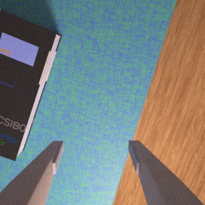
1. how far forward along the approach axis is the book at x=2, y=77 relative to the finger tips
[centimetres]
About 10.5 centimetres
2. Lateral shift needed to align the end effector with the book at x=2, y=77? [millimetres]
Left by 122 millimetres
